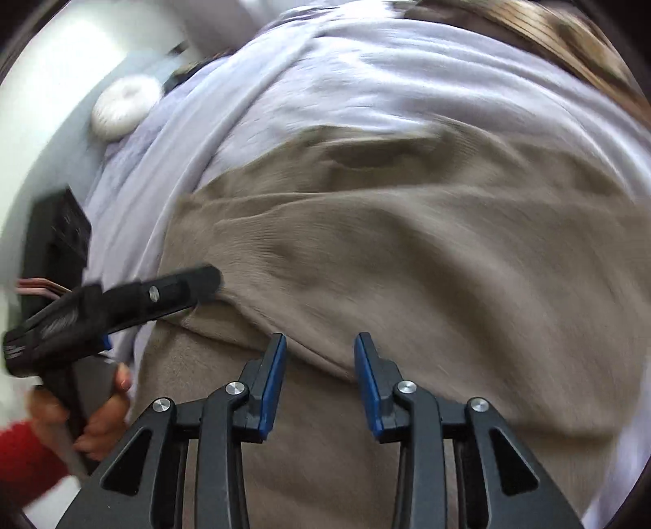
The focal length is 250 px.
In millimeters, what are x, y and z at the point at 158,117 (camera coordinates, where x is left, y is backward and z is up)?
(699, -751, 693)

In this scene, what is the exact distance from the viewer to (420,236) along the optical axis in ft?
0.475

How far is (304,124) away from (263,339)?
249mm

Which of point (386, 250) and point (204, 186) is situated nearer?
point (386, 250)

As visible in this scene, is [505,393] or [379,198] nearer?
[505,393]

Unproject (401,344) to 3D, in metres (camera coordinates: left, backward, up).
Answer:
(-0.047, -0.135, -0.039)

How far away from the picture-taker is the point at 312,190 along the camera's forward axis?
0.208 metres

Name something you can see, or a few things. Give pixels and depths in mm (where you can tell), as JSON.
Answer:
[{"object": "round white cushion", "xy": [121, 106]}, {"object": "sweater", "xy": [407, 252], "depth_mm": 151}]

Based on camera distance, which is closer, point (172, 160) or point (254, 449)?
point (254, 449)

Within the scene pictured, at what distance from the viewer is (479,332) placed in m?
0.118

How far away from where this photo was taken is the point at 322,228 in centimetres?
17.8

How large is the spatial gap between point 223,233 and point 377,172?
0.504 ft

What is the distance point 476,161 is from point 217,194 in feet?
0.890

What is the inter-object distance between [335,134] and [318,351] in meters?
0.196

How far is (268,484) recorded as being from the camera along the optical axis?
122 millimetres

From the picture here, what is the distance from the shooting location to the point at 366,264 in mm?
162

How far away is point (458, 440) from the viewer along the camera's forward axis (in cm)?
6.2

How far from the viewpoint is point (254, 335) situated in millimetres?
174
